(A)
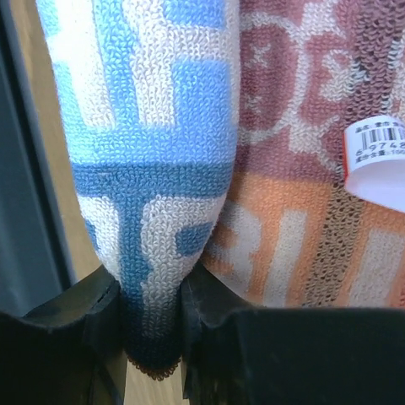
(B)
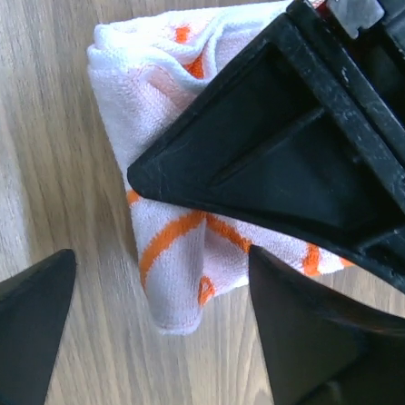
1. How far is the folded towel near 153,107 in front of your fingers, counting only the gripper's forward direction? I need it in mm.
The approach-axis offset between the TCP and the folded towel near 153,107 is 25 mm.
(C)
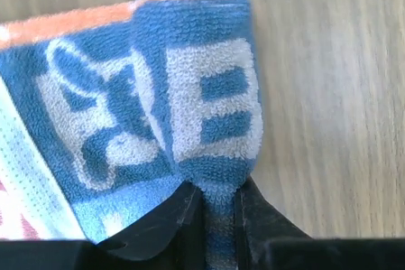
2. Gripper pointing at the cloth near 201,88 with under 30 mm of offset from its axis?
No.
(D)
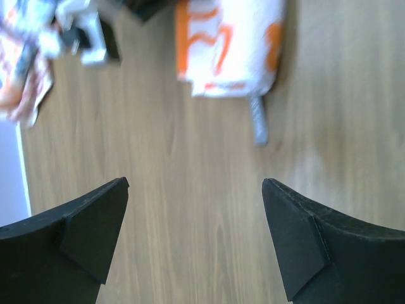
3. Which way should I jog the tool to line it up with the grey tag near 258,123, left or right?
In the photo, the grey tag near 258,123 is found to the right of the gripper.
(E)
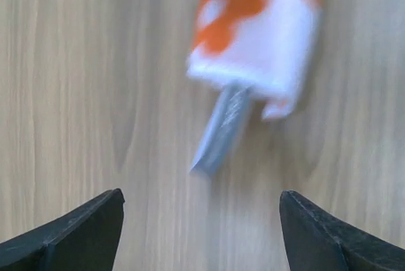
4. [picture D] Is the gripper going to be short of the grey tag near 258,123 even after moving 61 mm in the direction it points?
Yes.
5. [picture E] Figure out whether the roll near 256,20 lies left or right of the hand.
Relative to the gripper, the roll near 256,20 is on the right.
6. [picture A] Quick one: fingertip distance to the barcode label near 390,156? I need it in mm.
The barcode label near 390,156 lies roughly 96 mm from the fingertips.
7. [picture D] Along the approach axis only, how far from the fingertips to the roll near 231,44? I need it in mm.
For the fingertips to be even with the roll near 231,44, the arm must advance 109 mm.
